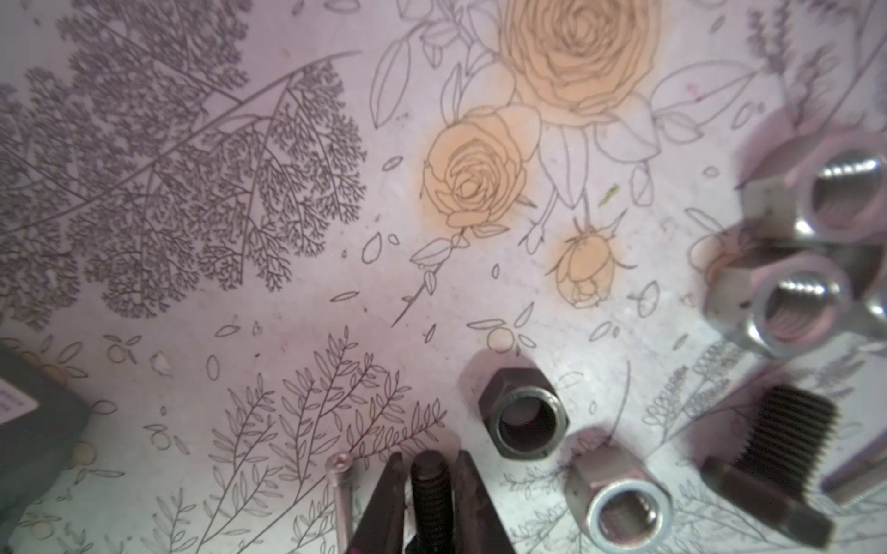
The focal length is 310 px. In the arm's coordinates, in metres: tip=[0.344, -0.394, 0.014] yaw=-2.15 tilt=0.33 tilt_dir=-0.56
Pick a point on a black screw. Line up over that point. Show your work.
Black screw: pixel (432, 499)
Where the gripper would land: (434, 461)
Gap right in the image ≈ 0.000 m
Gap up in the image ≈ -0.001 m
Image right, in the arm's axes = (cos(yaw), sin(yaw)) = (cos(-2.15), sin(-2.15)) = (-0.547, -0.837)
Image up, in the arm's axes = (-sin(yaw), cos(yaw)) = (0.837, -0.547)
Move = gap right · image right + gap up · image up = 0.000 · (-0.547, -0.837) + (-0.001) · (0.837, -0.547) = (-0.001, 0.001) m
Goal = tip + move = (0.344, -0.394) + (-0.001, 0.001) = (0.343, -0.393) m
Length of the move = √((-0.001)² + 0.001²) = 0.001 m
Lined up already (within 0.02 m)? 0.001 < 0.02, so yes
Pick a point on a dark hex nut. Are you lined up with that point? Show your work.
Dark hex nut: pixel (525, 417)
Where the gripper would land: (434, 461)
Gap right in the image ≈ 0.026 m
Gap up in the image ≈ 0.016 m
Image right, in the arm's axes = (cos(yaw), sin(yaw)) = (cos(-2.15), sin(-2.15)) = (-0.547, -0.837)
Image up, in the arm's axes = (-sin(yaw), cos(yaw)) = (0.837, -0.547)
Move = gap right · image right + gap up · image up = 0.026 · (-0.547, -0.837) + 0.016 · (0.837, -0.547) = (-0.001, -0.031) m
Goal = tip + move = (0.344, -0.394) + (-0.001, -0.031) = (0.343, -0.425) m
Length of the move = √((-0.001)² + (-0.031)²) = 0.031 m
Lined up (within 0.02 m)? 0.031 ≥ 0.02, so no
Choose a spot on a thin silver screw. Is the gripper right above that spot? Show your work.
Thin silver screw: pixel (343, 499)
Where the gripper would land: (434, 461)
Gap right in the image ≈ -0.028 m
Gap up in the image ≈ -0.011 m
Image right, in the arm's axes = (cos(yaw), sin(yaw)) = (cos(-2.15), sin(-2.15)) = (-0.547, -0.837)
Image up, in the arm's axes = (-sin(yaw), cos(yaw)) = (0.837, -0.547)
Move = gap right · image right + gap up · image up = -0.028 · (-0.547, -0.837) + (-0.011) · (0.837, -0.547) = (0.006, 0.029) m
Goal = tip + move = (0.344, -0.394) + (0.006, 0.029) = (0.350, -0.365) m
Length of the move = √(0.006² + 0.029²) = 0.030 m
Lined up (within 0.02 m)? 0.030 ≥ 0.02, so no
